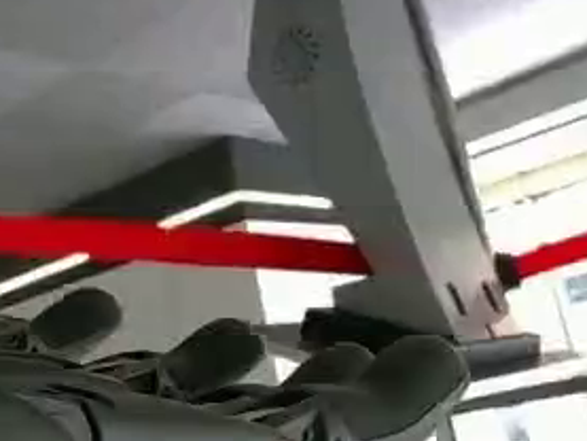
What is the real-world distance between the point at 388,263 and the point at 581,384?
2.80 m

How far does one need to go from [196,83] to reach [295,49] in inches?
60.11

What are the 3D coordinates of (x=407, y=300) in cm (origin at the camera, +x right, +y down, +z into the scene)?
(15.4, 10.7, 129.6)

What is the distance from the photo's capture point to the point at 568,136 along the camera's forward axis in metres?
3.99

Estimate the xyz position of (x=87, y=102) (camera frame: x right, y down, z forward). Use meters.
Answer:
(-0.654, -0.374, 2.850)

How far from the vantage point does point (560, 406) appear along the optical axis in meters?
3.93

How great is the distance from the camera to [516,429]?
159.02 inches

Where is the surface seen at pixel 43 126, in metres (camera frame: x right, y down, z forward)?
(-0.827, -0.312, 2.958)

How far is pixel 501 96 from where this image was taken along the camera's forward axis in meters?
3.73

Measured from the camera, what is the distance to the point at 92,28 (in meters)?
2.34

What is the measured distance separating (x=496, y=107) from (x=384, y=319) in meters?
2.58

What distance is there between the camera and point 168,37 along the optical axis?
2.49 m

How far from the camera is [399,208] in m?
1.31

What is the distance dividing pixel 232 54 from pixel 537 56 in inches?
50.42

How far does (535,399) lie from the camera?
13.079ft

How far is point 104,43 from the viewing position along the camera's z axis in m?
2.44
